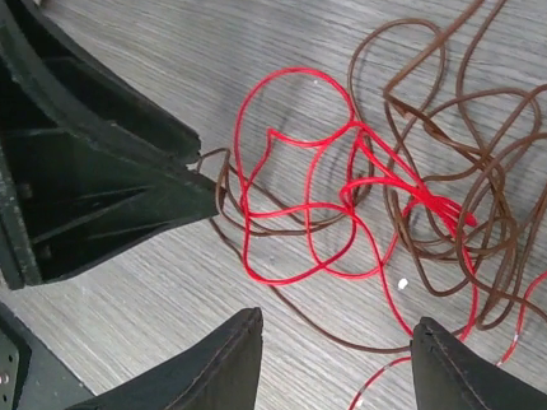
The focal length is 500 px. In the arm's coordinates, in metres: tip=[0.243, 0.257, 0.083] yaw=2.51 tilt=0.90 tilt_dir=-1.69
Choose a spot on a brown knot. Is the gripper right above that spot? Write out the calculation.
Brown knot: pixel (470, 201)
Where the gripper would land: (423, 290)
Offset right in the picture ≈ 0.023 m
Offset up in the picture ≈ 0.036 m
Picture right, in the arm's axes = (cos(yaw), sin(yaw)) = (cos(2.51), sin(2.51)) = (-0.807, 0.590)
Picture up, in the arm's axes = (-sin(yaw), cos(yaw)) = (-0.590, -0.807)
Move = offset right · picture right + offset up · picture up = 0.023 · (-0.807, 0.590) + 0.036 · (-0.590, -0.807) = (-0.040, -0.015) m
Target = tip + move = (0.243, 0.257) + (-0.040, -0.015) = (0.203, 0.242) m
Distance to move = √((-0.040)² + (-0.015)²) = 0.043 m
Lined up (within 0.02 m)? 0.043 ≥ 0.02, so no
